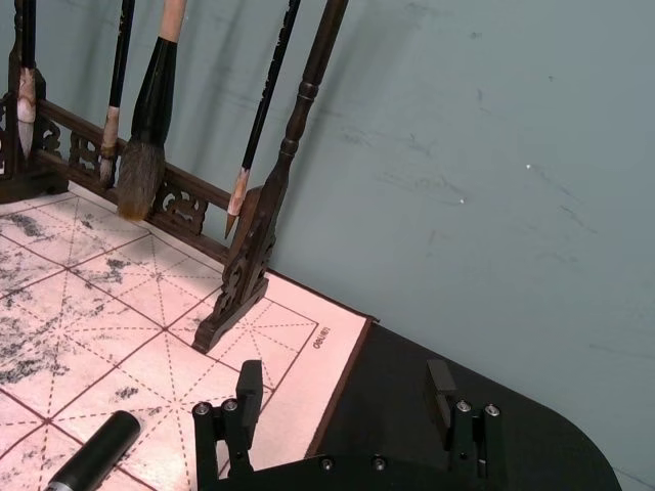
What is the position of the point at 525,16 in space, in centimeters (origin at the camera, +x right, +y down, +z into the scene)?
(15.8, -18.0, 31.4)

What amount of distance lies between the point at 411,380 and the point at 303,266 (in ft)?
0.53

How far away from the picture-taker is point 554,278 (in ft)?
1.23

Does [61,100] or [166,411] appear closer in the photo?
[166,411]

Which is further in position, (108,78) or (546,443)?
(108,78)

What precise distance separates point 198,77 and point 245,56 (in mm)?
56

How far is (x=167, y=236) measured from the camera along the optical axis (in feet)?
1.38

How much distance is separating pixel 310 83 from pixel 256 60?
0.15m

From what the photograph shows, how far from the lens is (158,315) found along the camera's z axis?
322 mm

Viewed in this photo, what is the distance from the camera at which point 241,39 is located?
1.236ft

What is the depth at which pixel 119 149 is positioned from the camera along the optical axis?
327mm

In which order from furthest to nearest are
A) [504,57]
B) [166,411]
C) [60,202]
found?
[60,202] → [504,57] → [166,411]

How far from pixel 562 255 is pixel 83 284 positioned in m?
0.41

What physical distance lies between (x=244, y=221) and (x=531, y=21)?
27.4 cm

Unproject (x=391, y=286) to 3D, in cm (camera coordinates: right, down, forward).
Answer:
(6.9, 4.3, 41.9)

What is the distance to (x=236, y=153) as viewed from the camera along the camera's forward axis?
1.369 feet

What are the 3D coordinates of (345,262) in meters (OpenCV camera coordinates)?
(0.021, 0.017, 0.424)

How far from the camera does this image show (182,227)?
0.34m

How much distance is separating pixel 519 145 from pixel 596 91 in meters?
0.07

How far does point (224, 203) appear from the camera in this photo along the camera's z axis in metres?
0.31

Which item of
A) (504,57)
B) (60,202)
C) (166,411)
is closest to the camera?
(166,411)

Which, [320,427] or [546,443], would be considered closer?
[320,427]

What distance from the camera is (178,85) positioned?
40.9 cm
